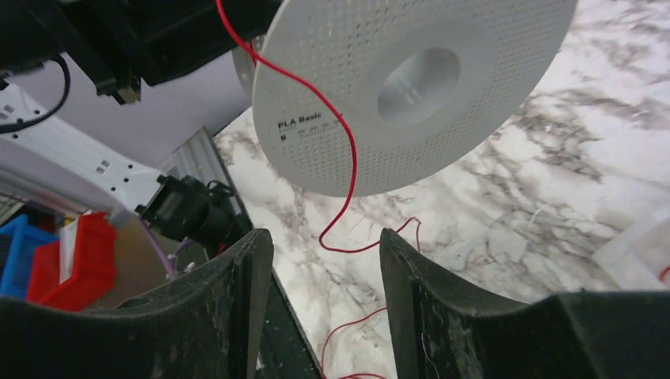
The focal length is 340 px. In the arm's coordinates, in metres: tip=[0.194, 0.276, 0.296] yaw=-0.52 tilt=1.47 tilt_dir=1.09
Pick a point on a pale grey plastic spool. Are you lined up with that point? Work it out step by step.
Pale grey plastic spool: pixel (480, 45)
Spot straight below the gripper: (437, 342)
Gap right in the image ~ 0.088 m
Gap up in the image ~ 0.104 m
Image right, in the arm's axes = (cos(yaw), sin(yaw)) = (cos(-0.52), sin(-0.52)) = (0.868, -0.497)
Image up, in the arm's axes = (-sin(yaw), cos(yaw)) = (0.497, 0.868)
Move = gap right * image right + gap up * image up = 0.088 * (0.868, -0.497) + 0.104 * (0.497, 0.868) = (0.128, 0.047) m
Target = tip + move = (0.194, 0.276) + (0.128, 0.047) = (0.322, 0.323) m
Length of the move = sqrt(0.128**2 + 0.047**2) = 0.136 m
Lined up (within 0.02 m)? 0.136 >= 0.02, so no
